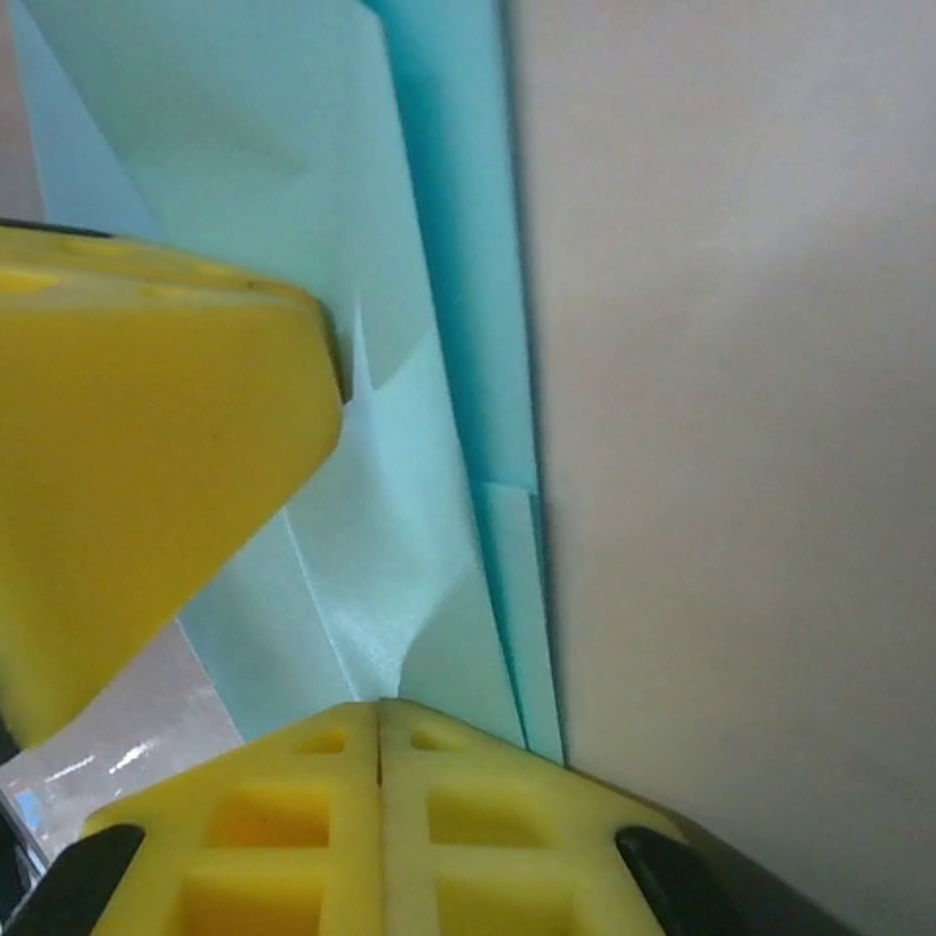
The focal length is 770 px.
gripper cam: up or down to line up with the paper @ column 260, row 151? Up
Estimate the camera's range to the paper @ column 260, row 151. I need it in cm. 8.4 cm
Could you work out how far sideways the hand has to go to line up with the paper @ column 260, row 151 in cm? Left 1.4 cm
